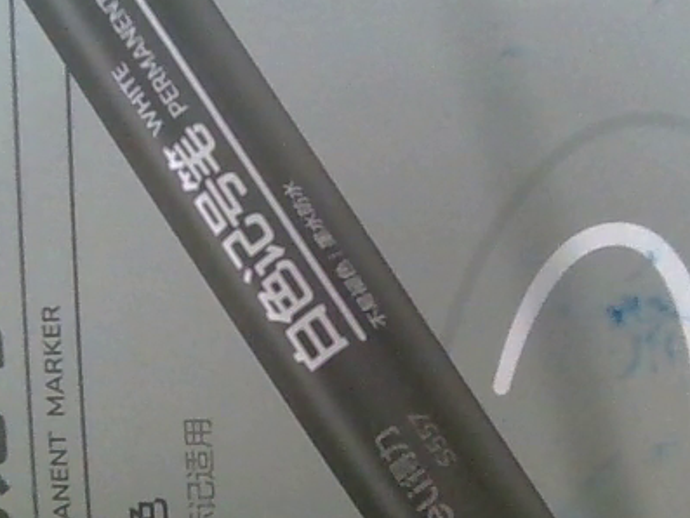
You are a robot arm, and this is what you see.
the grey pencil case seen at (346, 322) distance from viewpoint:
5.8 cm
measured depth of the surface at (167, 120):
5.9 cm
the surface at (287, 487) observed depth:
5.8 cm
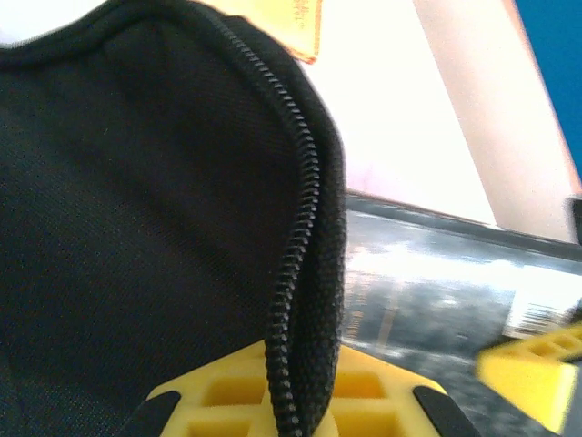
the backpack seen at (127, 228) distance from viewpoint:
20.7 cm
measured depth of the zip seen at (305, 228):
8.0 cm
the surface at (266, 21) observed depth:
41.4 cm
